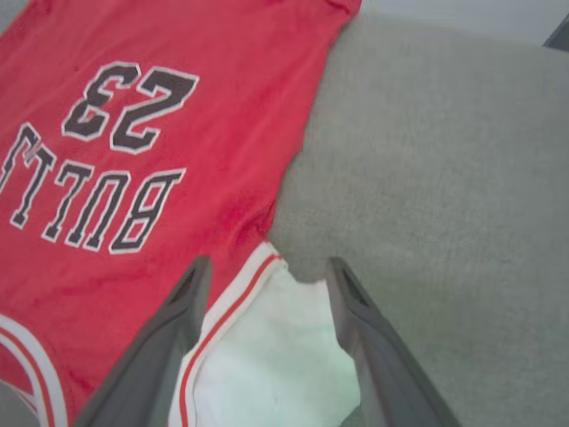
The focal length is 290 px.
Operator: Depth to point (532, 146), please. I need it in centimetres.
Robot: 22.2 cm.
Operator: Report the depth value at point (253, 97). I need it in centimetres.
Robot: 23.0 cm.
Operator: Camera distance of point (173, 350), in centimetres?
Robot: 7.0 cm.
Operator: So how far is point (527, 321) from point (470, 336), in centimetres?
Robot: 3.7 cm.
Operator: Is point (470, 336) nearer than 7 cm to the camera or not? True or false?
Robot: False.
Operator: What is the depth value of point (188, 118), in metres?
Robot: 0.226 m.
